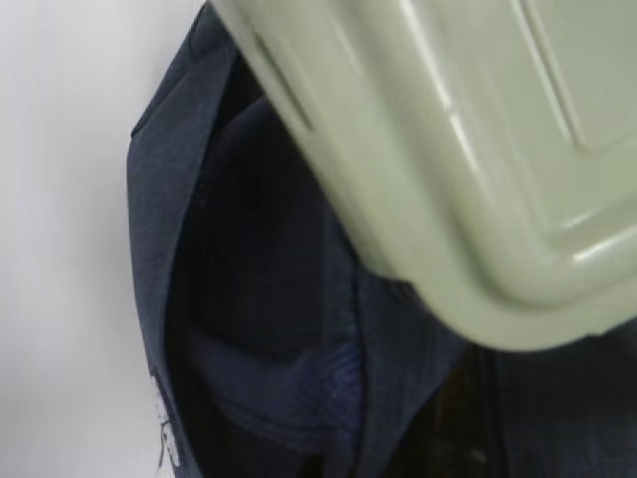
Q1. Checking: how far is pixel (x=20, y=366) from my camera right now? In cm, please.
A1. 29.9 cm

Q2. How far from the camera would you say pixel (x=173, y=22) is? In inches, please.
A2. 13.1 in

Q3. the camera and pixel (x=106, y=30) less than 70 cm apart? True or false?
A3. true

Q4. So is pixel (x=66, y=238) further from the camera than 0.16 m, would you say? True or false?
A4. true

